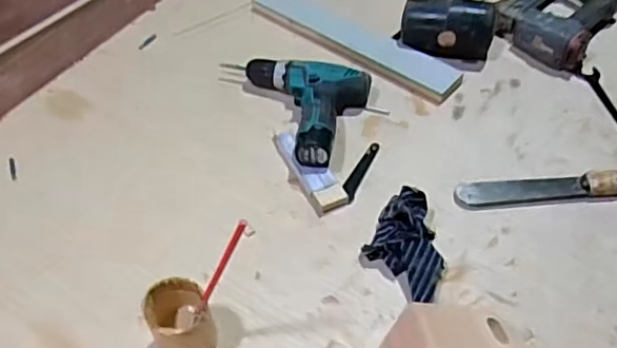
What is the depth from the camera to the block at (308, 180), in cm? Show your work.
Opposite edges: (280, 133), (336, 209)
Real size across the view: about 12.8 cm
Size in the image = sqrt((336 - 280)^2 + (209 - 133)^2) = 94 px
Focal length: about 590 px
Depth = focal length * real size / size in the image = 590 * 12.8 / 94 = 80.3 cm
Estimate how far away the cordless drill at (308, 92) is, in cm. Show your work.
Opposite edges: (222, 65), (366, 104)
Real size across the view: about 20.8 cm
Size in the image = sqrt((366 - 222)^2 + (104 - 65)^2) = 149 px
Depth = focal length * real size / size in the image = 590 * 20.8 / 149 = 82.4 cm
